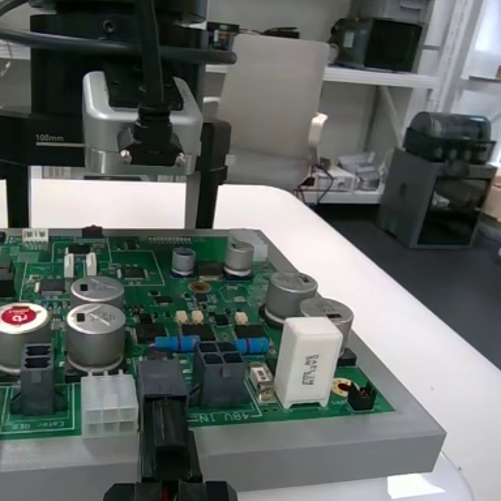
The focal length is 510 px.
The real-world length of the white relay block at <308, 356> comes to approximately 2.5 cm.
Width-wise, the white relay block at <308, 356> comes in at 1.6 cm.
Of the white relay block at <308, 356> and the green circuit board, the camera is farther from the green circuit board.
